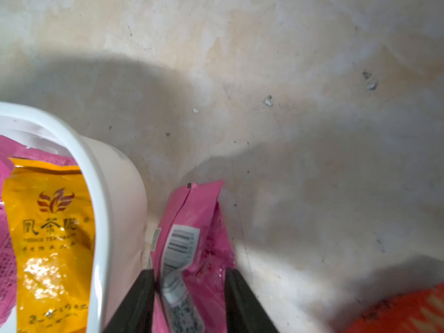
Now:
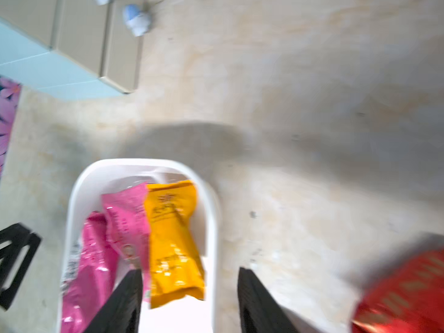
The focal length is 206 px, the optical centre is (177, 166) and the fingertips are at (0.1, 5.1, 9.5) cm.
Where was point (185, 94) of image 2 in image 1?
[108, 8]
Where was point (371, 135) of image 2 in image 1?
[377, 109]
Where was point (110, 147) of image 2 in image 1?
out of view
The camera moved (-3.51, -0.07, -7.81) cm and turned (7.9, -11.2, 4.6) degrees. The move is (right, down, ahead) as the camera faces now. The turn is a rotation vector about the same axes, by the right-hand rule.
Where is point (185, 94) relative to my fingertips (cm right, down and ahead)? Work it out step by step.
Same point in image 1: (108, 8)
Lens distortion: small
Corrected for the turn = (108, 8) rotated by (-7.9, 11.2, -4.6) degrees = (145, 58)
Disparity in x = 145 - 185 = -40 px
Pixels from centre = 145 - 177 = -32 px
Depth = (focal length × move right - pixels from centre × move ahead) / disparity = (206 × (-3.51) - (-32) × (-7.81)) / (-40) = (-723.06 - 249.92) / (-40) = -972.98 / (-40) = 24.3 cm
Right of the camera ≈ 1.0 cm
Down from the camera ≈ -7.9 cm
Offset = (right, down, depth) - fingertips = (1.0, -7.9, 24.3) - (0.1, 5.1, 9.5) = (0.9, -13.0, 14.8) cm
Would the fingertips close on that exact spot? no
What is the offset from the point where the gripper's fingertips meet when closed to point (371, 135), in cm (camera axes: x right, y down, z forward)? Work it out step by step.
Same point in image 1: (377, 109)
Lens distortion: small
Corrected for the turn = (377, 109) rotated by (-7.9, 11.2, -4.6) degrees = (458, 108)
Disparity in x = 458 - 371 = 87 px
Pixels from centre = 458 - 177 = 281 px
Depth = (focal length × move right - pixels from centre × move ahead) / disparity = (206 × (-3.51) - 281 × (-7.81)) / 87 = (-723.06 - (-2194.61)) / 87 = 1471.55 / 87 = 16.9 cm
Right of the camera ≈ 16.0 cm
Down from the camera ≈ -2.4 cm
Offset = (right, down, depth) - fingertips = (16.0, -2.4, 16.9) - (0.1, 5.1, 9.5) = (15.9, -7.5, 7.4) cm
Would the fingertips close on that exact spot? no
